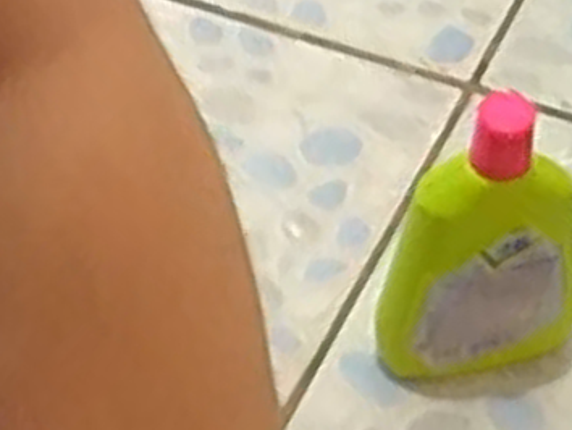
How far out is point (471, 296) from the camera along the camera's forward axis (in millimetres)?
595

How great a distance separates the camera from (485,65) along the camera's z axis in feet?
2.632

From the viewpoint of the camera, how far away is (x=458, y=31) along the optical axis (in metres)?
0.844

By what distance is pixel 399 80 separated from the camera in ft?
2.588

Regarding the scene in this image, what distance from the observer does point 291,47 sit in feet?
2.652

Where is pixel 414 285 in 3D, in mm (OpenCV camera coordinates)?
(61, 34, 599)

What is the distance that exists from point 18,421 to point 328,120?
0.479 metres

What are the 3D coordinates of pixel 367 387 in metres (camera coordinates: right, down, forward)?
(0.042, 0.088, 0.644)

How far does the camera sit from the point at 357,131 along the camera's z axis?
0.771 meters

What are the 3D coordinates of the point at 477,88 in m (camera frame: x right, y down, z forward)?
(0.120, -0.080, 0.785)

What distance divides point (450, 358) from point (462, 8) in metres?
0.316

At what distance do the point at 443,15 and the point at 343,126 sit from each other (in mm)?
138

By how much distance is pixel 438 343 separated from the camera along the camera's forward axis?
2.023 ft

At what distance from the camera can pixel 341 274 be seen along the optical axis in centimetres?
71.4

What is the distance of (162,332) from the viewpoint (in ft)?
0.975
